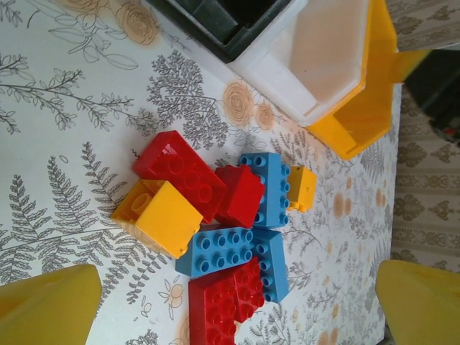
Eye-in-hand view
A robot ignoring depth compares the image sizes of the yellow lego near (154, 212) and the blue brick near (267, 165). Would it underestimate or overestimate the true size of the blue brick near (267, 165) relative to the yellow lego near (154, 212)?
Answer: Underestimate
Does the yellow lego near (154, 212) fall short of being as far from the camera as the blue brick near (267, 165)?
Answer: Yes
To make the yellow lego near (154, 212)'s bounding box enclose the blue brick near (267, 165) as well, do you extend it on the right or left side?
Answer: Right
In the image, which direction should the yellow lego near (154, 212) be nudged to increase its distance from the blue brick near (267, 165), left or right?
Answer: Left
